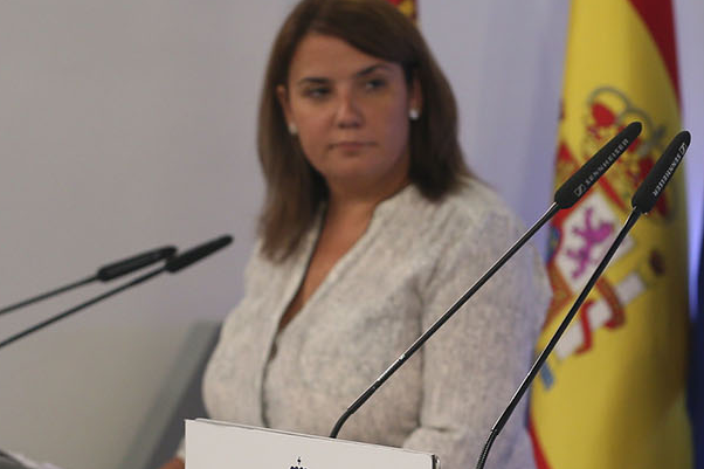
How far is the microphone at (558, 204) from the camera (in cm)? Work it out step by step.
Opposite edges: (641, 122), (329, 433)
True size across the line of sight ≈ 34.3 cm
Size in the image = sqrt((641 - 329)^2 + (433 - 122)^2) = 441 px
Focal length ≈ 4270 px
Distance = focal length * true size / size in the image = 4270 * 34.3 / 441 = 332.1 cm
